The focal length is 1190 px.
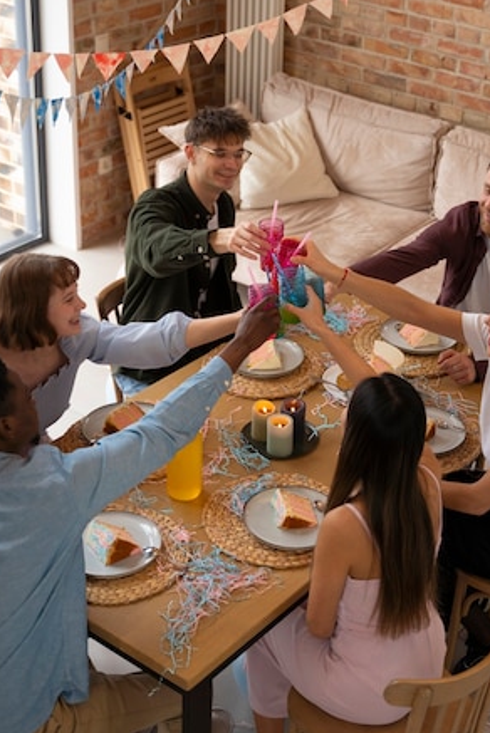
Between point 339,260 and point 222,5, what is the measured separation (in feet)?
6.16

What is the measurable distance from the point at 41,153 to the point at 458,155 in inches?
77.8

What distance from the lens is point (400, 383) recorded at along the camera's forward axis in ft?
8.00

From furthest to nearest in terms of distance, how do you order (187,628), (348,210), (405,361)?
(348,210), (405,361), (187,628)

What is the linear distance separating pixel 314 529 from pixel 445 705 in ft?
1.74

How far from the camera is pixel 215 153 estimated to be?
352 centimetres

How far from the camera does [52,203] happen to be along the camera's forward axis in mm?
5811

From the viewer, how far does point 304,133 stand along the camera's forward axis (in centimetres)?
549

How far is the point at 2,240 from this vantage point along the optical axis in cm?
582

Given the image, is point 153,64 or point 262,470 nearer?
point 262,470

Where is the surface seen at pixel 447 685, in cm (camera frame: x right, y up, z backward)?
(39, -62, -233)

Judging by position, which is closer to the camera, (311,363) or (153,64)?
(311,363)

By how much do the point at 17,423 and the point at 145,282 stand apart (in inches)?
53.5

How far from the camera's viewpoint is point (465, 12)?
5346mm

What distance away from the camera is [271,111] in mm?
5757

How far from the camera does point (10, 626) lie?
2.36 m

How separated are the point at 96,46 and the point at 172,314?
101 inches

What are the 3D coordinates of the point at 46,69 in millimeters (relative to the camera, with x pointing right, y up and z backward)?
(-900, 1344, -5372)

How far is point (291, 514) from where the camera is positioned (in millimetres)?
2755

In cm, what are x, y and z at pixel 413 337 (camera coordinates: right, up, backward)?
(51, 9, -358)

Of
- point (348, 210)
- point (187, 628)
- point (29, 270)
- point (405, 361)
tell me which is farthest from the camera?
point (348, 210)

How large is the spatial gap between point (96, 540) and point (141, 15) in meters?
3.58

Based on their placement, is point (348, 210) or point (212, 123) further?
point (348, 210)
